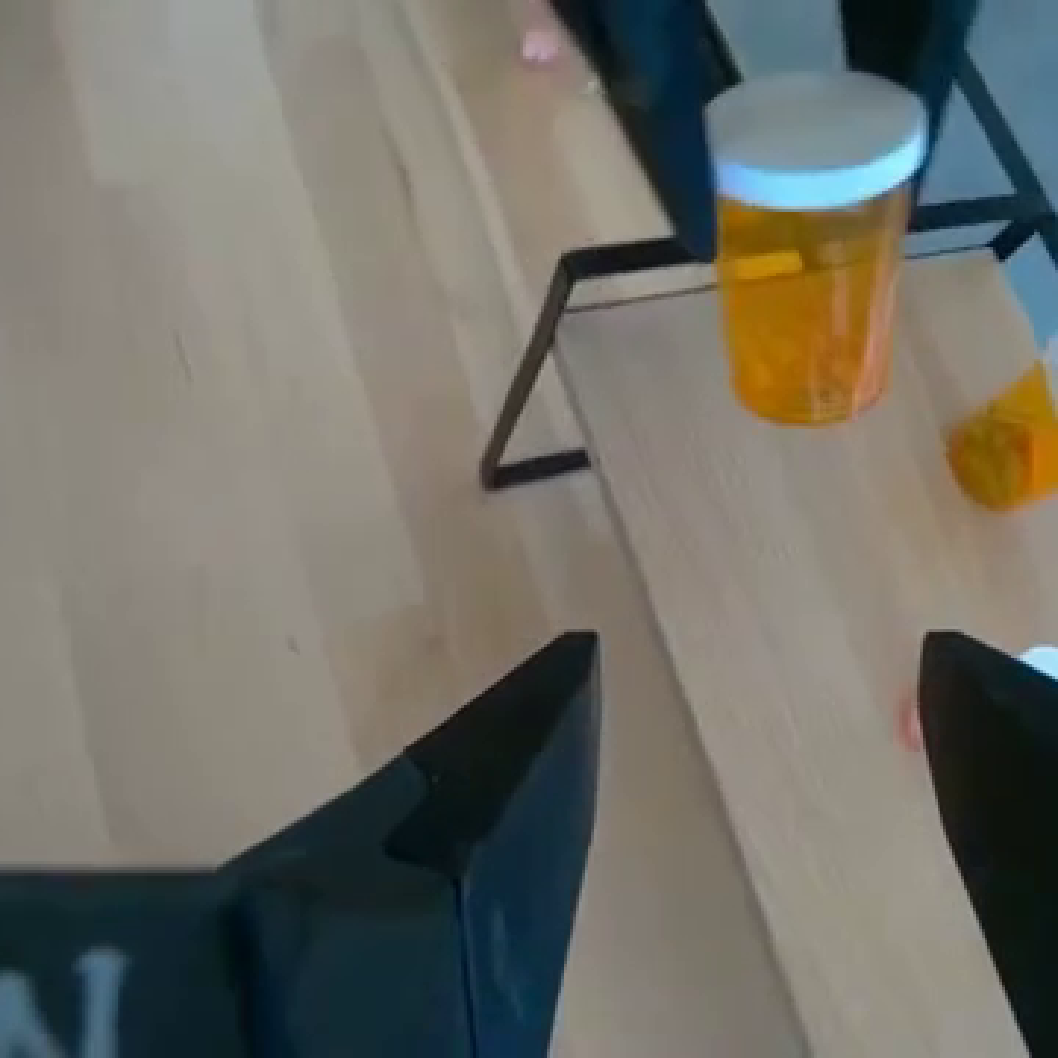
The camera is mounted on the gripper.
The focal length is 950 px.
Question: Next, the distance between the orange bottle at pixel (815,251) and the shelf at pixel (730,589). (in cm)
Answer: 13.7 cm.

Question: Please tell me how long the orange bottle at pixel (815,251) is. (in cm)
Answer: 7.7 cm.

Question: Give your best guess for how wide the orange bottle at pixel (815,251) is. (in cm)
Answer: 3.9 cm.

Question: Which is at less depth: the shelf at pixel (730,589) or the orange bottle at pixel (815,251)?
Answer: The orange bottle.

